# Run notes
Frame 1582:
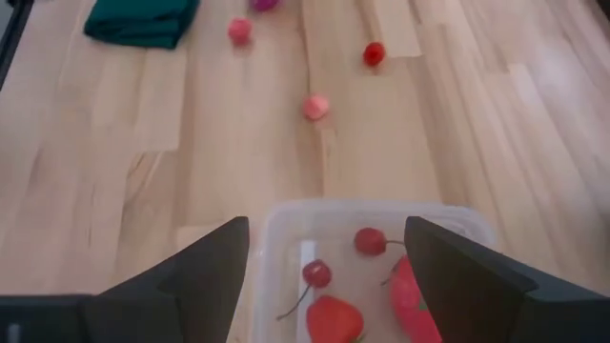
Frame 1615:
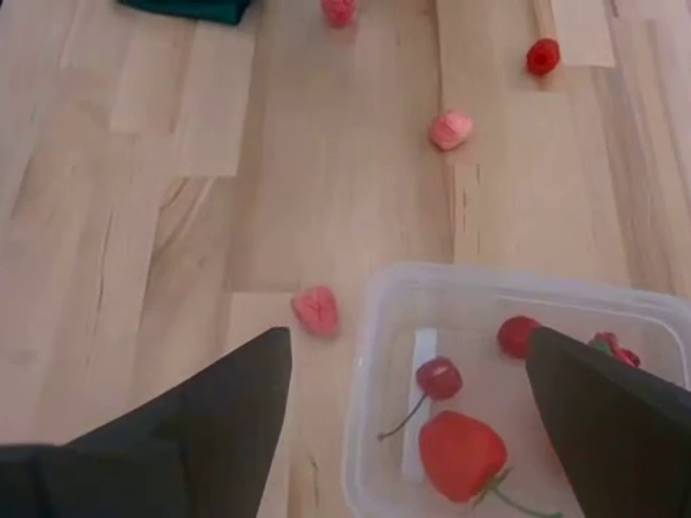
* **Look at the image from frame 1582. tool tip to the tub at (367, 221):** 17.9 cm.
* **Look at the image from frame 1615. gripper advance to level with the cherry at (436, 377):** 11.8 cm.
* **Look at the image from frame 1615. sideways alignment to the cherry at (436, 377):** 2.4 cm to the right.
